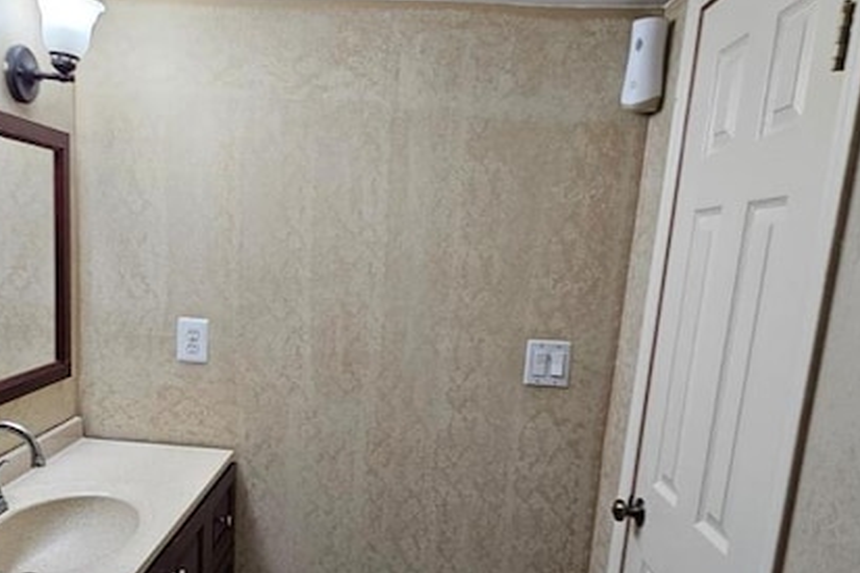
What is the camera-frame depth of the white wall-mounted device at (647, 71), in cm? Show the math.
Edges: (653, 15), (639, 113)
Real span parallel to the image plane ≈ 26.3 cm
Span in pixels = √((653 - 639)² + (113 - 15)²) = 99 px
Focal length ≈ 690 px
Depth = focal length × real span / span in pixels = 690 × 26.3 / 99 = 183.3 cm
